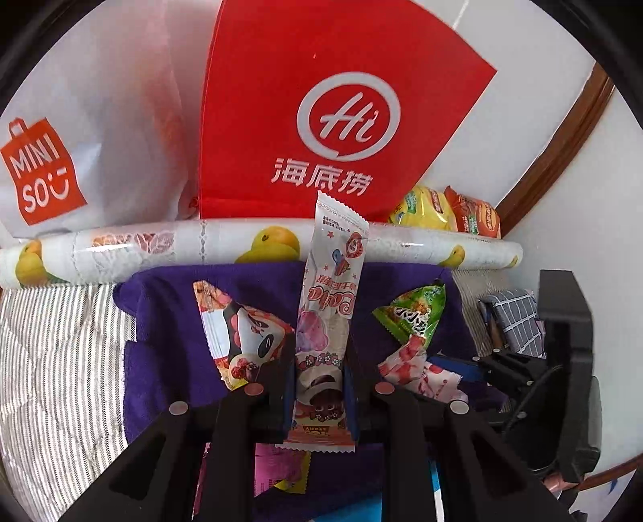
1. Find the distance between the point at column 463, row 226 and the camera. (in inches) A rough figure will do.
16
2. depth of the point at column 375, row 348
(in inches) A rough figure will do.
9
3. Range to the point at column 518, row 257? (in inches) A rough figure will do.
16
4. Depth ordering question: the point at column 266, row 96 in front of the point at column 447, row 282 relative to the camera?
Yes
